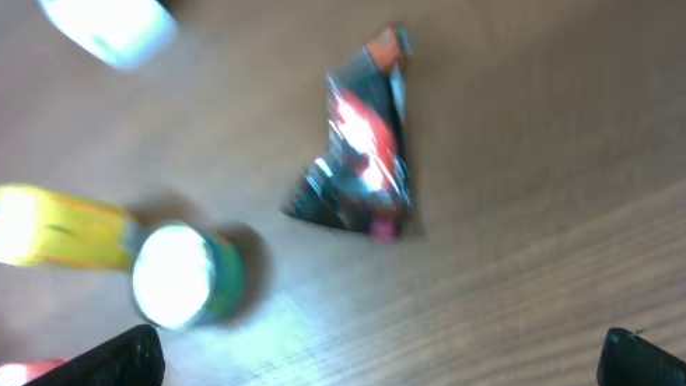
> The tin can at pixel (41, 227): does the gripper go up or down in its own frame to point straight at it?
Move down.
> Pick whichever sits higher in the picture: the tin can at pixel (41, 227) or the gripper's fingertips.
In the picture, the tin can at pixel (41, 227) appears higher than the gripper's fingertips.
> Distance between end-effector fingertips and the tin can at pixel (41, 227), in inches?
My estimate: 12.8 in.
